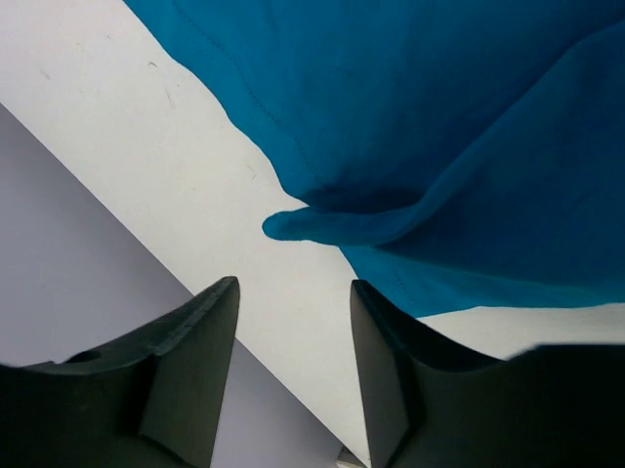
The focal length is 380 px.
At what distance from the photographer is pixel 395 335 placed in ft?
0.286

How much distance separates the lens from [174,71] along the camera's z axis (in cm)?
17.0

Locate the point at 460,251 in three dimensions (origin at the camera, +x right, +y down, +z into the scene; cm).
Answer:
(5.1, 0.4, 12.9)

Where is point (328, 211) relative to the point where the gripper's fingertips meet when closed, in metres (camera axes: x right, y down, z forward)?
(0.014, -0.029, 0.014)

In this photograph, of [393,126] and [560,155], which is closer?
[560,155]

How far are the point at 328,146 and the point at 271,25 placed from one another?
4.5 cm

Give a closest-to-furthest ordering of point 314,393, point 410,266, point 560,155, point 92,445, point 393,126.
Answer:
point 92,445 < point 560,155 < point 393,126 < point 410,266 < point 314,393

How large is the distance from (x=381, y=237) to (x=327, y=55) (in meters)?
0.063

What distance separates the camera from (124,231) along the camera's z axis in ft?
1.231

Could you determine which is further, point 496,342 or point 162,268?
point 162,268

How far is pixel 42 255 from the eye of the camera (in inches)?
13.51

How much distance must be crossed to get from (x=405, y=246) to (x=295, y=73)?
72 mm

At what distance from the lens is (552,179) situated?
0.104 meters

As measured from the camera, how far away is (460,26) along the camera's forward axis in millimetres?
97

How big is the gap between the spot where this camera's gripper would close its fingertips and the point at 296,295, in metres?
0.099

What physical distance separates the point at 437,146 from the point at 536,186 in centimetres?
3.1

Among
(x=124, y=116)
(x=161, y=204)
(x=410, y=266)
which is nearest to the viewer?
(x=410, y=266)

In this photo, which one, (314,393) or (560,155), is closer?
(560,155)

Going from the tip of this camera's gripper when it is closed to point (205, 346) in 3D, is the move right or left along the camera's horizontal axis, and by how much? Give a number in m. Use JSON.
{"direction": "left", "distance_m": 0.021}

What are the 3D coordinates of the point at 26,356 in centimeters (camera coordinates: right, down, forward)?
(-23.9, 9.9, 32.0)

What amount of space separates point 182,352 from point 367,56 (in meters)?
0.098

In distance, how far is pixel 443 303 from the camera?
0.526 feet

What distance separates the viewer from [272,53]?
13.3cm

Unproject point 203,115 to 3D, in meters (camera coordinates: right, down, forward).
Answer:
(-0.049, -0.059, 0.179)

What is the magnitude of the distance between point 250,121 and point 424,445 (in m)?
0.133

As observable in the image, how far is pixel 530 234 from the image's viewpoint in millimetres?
115

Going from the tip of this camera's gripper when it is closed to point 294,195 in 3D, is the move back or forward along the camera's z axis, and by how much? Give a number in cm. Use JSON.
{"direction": "forward", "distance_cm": 2.0}
